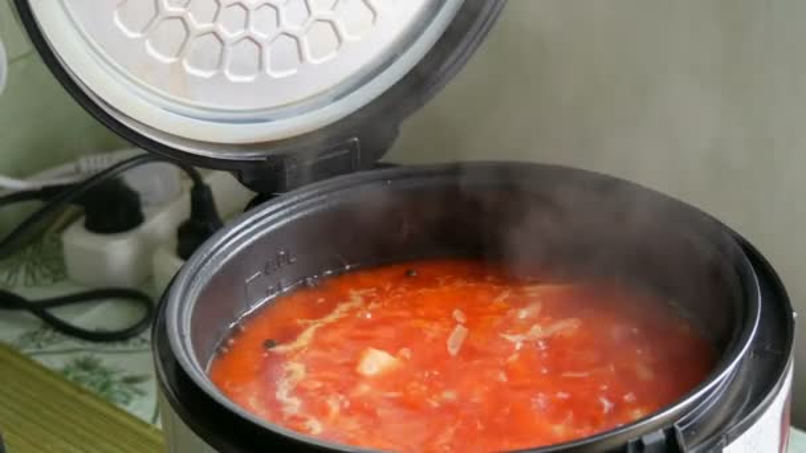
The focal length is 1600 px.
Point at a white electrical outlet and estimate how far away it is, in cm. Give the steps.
Location: (143, 240)
Endpoints: (69, 277), (247, 190)
Size in pixels = √((247 − 69)² + (277 − 190)²) = 198 px
True size ≈ 11.8 cm
Distance from the camera = focal length × true size ÷ size in pixels = 1600 × 11.8 ÷ 198 = 95.4 cm
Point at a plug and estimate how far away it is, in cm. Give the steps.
Location: (198, 221)
Endpoints: (184, 258), (210, 188)
Size in pixels = √((210 − 184)² + (258 − 188)²) = 75 px
True size ≈ 4.3 cm
Distance from the camera = focal length × true size ÷ size in pixels = 1600 × 4.3 ÷ 75 = 91.7 cm
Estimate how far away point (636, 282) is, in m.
0.81
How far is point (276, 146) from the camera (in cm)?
78.0
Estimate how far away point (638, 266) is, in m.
0.81
